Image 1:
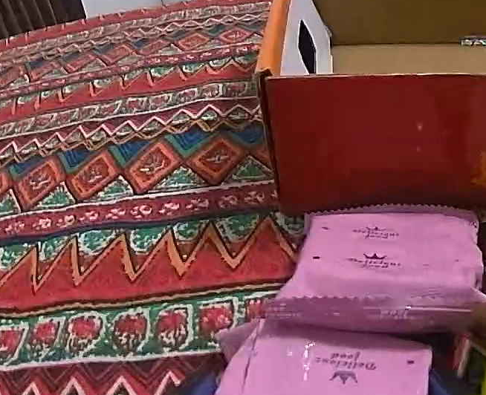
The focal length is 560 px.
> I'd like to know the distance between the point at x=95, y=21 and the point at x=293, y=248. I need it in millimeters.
Roughly 466 mm in a straight line.
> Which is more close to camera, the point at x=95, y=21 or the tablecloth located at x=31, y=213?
The nearer one is the tablecloth located at x=31, y=213.
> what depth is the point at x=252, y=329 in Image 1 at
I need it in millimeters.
Around 174 mm.
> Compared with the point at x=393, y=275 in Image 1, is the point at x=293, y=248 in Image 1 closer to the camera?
Nope
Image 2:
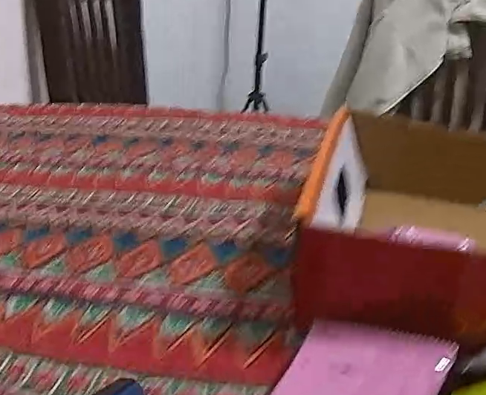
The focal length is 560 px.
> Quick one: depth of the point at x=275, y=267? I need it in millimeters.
363 mm from the camera.
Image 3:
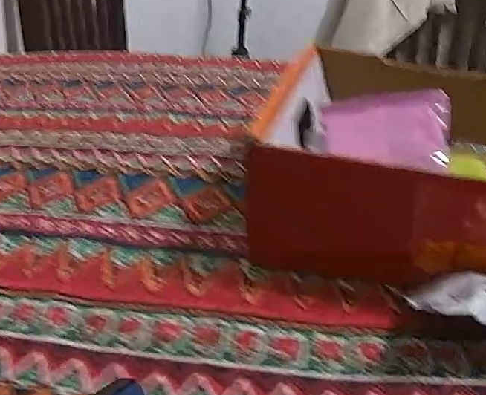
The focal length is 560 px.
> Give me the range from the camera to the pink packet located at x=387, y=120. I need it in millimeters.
Around 300 mm.
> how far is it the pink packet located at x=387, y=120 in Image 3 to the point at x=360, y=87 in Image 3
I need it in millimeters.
About 167 mm apart.
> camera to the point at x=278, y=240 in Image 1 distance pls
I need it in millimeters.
Maybe 243 mm.
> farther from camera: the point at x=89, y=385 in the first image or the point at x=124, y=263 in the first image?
It would be the point at x=124, y=263 in the first image.
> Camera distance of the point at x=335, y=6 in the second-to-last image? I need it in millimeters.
Looks like 1786 mm.
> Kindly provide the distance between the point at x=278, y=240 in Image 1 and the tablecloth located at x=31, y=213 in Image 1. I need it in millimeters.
Roughly 143 mm.
